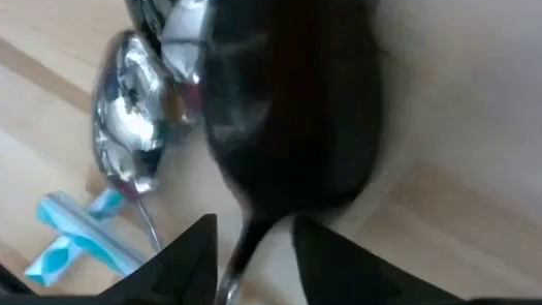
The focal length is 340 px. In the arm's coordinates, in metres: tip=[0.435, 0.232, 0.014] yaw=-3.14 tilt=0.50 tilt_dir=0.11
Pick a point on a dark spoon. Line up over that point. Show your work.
Dark spoon: pixel (290, 108)
Going straight down, the gripper lands at: (260, 229)
Error right in the picture ≈ 0.010 m
Error up in the picture ≈ 0.043 m
Picture right, in the arm's axes = (cos(yaw), sin(yaw)) = (cos(-3.14), sin(-3.14)) = (-1.000, -0.002)
Picture up, in the arm's axes = (-sin(yaw), cos(yaw)) = (0.002, -1.000)
Move = error right * picture right + error up * picture up = 0.010 * (-1.000, -0.002) + 0.043 * (0.002, -1.000) = (-0.010, -0.043) m
New position = tip + move = (0.435, 0.232) + (-0.010, -0.043) = (0.425, 0.189) m
Length of the move = sqrt((-0.010)^2 + (-0.043)^2) = 0.044 m
Lined up before moving (within 0.02 m)? 0.044 >= 0.02, so no
